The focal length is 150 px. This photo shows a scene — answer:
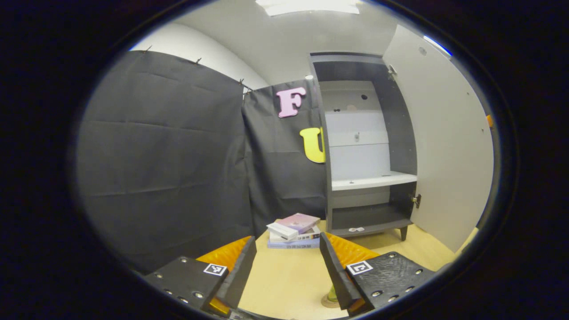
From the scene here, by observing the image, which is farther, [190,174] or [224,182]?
[224,182]

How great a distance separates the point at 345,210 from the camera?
672mm

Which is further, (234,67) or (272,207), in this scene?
(234,67)

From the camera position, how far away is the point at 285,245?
0.578 meters

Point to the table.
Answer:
[289, 275]

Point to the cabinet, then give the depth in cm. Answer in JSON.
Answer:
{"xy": [364, 146], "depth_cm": 69.5}

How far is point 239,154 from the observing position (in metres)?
1.211

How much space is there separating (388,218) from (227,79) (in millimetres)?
1774

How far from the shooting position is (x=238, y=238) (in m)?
0.977

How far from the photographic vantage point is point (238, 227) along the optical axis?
1.007 m

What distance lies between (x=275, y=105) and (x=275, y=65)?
208.4 centimetres

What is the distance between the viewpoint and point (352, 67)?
1.621ft

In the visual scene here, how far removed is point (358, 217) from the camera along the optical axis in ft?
1.833

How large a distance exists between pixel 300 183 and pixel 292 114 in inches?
27.97

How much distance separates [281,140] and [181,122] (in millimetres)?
825

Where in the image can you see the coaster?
(329, 304)

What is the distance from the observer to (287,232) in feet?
1.977

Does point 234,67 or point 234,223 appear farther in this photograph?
point 234,67

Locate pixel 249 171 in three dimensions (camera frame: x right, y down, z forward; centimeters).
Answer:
(-30.5, 10.6, 123.0)

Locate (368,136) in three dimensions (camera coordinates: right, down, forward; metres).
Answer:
(0.476, -0.160, 0.687)
